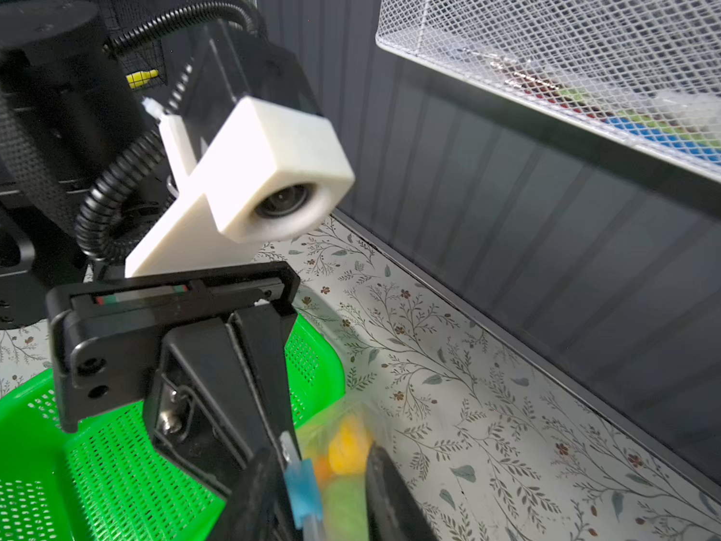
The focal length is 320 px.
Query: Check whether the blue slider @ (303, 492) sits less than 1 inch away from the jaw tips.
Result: Yep.
